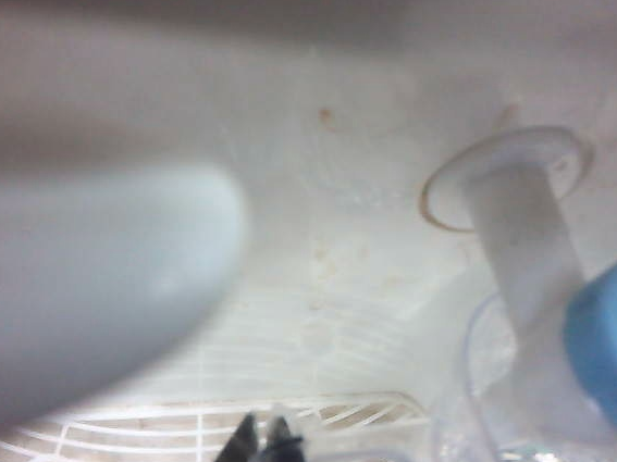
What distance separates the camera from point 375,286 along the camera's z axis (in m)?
0.14

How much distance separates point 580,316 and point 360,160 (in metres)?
0.04

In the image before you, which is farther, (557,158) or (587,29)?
(557,158)

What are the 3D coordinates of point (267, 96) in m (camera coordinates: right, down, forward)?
(-0.006, -0.020, 0.075)

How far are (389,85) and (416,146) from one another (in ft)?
0.05

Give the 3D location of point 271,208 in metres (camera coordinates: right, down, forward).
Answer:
(-0.008, -0.005, 0.100)

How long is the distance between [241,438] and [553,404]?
5.1cm

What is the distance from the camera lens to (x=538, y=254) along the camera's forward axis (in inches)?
3.39

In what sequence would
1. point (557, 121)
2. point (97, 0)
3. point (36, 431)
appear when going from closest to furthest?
1. point (97, 0)
2. point (557, 121)
3. point (36, 431)

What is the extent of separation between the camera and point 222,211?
100 millimetres

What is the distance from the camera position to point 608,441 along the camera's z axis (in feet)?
0.22

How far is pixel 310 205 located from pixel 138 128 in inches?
1.43

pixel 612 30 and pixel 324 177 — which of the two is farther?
pixel 324 177

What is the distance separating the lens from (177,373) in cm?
18.1

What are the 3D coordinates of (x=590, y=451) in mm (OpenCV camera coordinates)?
(40, 31, 70)

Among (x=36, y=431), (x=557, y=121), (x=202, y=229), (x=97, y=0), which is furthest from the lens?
(x=36, y=431)

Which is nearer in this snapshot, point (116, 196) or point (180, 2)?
point (180, 2)

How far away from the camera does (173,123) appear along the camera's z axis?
0.256 feet

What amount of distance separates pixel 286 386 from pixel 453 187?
139mm

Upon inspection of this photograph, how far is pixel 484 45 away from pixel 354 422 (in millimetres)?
197

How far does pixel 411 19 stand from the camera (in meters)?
0.07

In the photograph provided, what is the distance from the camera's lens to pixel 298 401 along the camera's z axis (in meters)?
0.23

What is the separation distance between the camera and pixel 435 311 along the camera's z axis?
0.16 m
